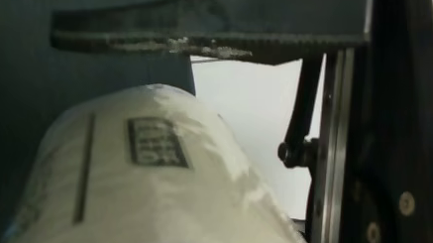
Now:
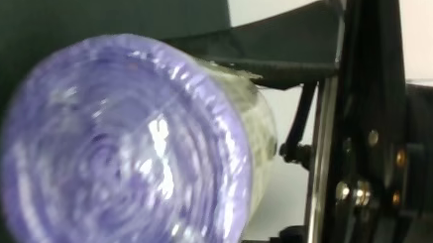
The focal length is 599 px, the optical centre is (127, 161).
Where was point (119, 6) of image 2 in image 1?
out of view
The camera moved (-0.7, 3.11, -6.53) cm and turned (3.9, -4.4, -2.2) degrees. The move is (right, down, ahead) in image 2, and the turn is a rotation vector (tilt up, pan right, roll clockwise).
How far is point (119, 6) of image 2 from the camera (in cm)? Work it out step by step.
Match in image 1: out of view, so can't triangulate
Depth ≈ 52.9 cm
